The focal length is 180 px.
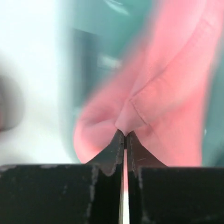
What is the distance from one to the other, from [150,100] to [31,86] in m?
0.329

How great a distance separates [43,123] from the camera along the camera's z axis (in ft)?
1.499

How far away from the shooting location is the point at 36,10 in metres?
0.405

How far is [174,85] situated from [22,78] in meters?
0.367

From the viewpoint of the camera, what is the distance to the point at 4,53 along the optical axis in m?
0.452

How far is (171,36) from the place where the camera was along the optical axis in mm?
216

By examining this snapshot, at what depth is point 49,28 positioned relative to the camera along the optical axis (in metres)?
0.395

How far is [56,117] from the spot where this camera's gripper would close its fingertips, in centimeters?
32.2

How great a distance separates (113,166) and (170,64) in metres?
0.177

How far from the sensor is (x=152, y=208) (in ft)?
0.098

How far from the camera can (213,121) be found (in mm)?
265

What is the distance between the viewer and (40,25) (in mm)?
404

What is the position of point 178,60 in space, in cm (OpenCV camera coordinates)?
(8.2, -6.3, 21.7)

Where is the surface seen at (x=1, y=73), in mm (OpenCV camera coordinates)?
(-266, -94, 463)

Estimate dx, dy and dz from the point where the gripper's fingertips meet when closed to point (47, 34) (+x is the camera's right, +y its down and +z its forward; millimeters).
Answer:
(-150, -184, 251)

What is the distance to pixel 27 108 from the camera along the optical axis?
463 millimetres

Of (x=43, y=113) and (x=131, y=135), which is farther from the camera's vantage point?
(x=43, y=113)

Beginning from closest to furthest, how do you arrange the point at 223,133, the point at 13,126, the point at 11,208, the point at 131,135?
1. the point at 11,208
2. the point at 131,135
3. the point at 223,133
4. the point at 13,126

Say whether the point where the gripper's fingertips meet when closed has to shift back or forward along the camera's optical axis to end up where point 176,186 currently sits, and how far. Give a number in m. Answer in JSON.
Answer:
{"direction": "back", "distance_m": 0.118}

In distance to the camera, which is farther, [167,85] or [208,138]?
[208,138]

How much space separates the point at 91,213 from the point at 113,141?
82mm

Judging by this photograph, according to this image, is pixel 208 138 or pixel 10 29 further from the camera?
pixel 10 29

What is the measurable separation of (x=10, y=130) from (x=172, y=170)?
1.780ft

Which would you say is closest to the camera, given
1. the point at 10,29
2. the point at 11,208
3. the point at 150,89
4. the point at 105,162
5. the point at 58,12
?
the point at 11,208

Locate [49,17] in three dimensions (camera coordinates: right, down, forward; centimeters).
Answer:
(-12.9, -19.7, 39.2)

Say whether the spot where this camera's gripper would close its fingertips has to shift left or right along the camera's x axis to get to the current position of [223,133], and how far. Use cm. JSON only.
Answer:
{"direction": "right", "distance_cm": 16.1}

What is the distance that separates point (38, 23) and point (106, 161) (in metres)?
0.415
